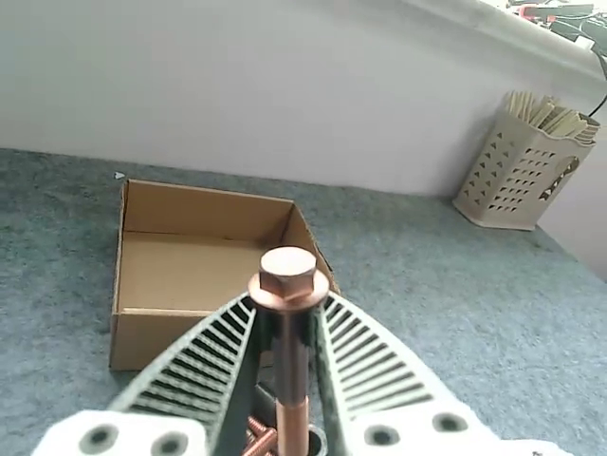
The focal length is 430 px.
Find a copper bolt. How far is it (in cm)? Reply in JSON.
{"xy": [286, 277], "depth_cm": 11.2}
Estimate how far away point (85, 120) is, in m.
0.427
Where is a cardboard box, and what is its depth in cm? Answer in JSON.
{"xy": [162, 336], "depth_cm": 25.4}
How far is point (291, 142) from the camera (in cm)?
52.8
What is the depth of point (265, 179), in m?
0.539
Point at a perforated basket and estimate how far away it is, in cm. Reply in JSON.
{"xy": [524, 166], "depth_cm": 60.3}
